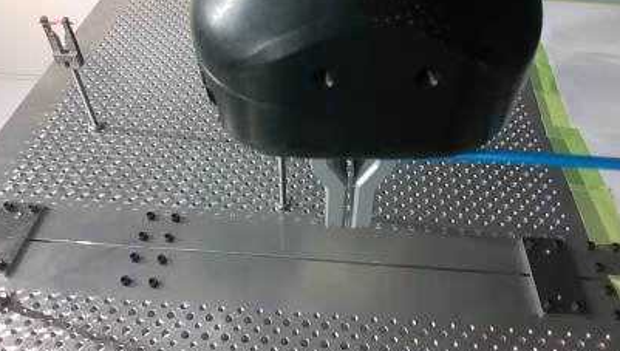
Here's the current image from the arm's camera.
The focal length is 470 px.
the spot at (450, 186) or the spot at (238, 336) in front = spot at (238, 336)
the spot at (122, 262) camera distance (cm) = 52.9
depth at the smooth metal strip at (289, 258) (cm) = 53.9
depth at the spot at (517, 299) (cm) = 50.7
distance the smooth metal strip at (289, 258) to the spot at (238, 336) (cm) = 10.6
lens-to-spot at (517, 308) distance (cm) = 50.0
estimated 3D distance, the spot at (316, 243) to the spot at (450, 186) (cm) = 20.2
